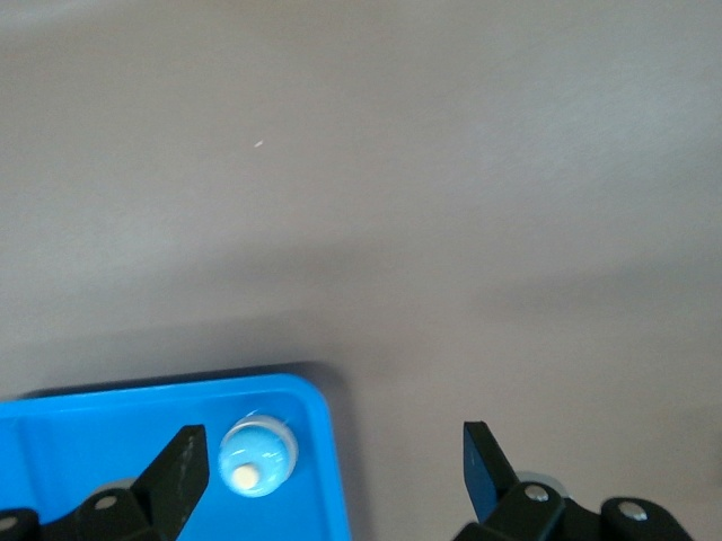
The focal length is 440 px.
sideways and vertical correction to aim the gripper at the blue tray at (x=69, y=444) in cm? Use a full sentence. For the TCP to aim directly at the blue tray at (x=69, y=444), the required in-plane correction is 26.0 cm left and 12.7 cm down.
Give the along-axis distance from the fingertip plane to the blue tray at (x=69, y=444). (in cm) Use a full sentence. Measured along the approach axis, the fingertips are short of the blue tray at (x=69, y=444) by 22.6 cm.
